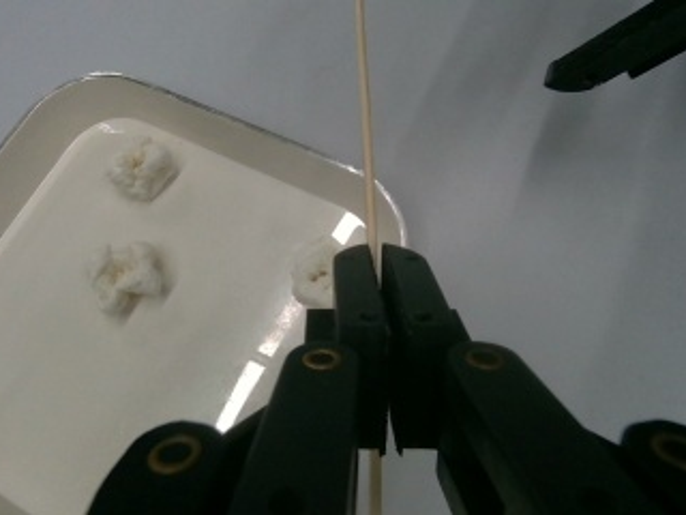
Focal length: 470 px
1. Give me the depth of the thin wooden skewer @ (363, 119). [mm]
about 180 millimetres
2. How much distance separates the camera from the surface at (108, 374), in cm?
about 15.4 centimetres
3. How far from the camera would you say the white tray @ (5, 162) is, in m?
about 0.165 metres
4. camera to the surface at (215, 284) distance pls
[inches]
about 6.4 inches
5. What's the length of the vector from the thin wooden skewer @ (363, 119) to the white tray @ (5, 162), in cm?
about 13.3 centimetres
